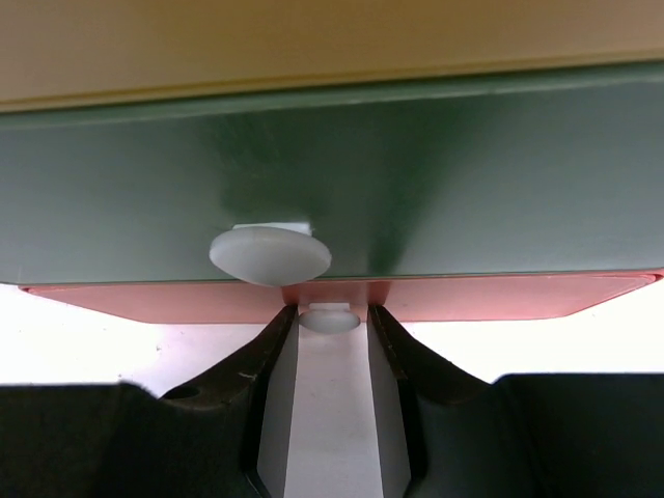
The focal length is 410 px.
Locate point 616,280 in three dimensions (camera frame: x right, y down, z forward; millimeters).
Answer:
(80, 8, 115)

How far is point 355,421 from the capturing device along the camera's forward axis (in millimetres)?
168

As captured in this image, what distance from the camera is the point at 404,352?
9.8 cm

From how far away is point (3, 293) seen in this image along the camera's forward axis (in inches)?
8.24

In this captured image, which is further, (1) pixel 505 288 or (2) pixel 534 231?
(1) pixel 505 288

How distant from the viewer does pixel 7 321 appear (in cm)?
20.4

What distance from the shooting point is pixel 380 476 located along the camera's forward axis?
16.1 centimetres

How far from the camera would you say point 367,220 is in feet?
0.262

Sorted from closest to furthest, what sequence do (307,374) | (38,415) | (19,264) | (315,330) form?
(38,415)
(19,264)
(315,330)
(307,374)

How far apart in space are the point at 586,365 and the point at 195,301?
15.5cm

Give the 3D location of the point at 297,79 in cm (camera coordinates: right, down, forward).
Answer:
(-0.5, -2.1, 5.0)

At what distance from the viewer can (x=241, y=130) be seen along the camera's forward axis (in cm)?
5.5

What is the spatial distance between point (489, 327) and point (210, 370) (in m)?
0.126

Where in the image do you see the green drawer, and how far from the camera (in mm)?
[467,176], 65 mm

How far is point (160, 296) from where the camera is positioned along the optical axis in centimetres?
13.7

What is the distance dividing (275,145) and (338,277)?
0.062 metres

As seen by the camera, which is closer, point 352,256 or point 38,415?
point 38,415

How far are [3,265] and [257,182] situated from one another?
3.50 inches
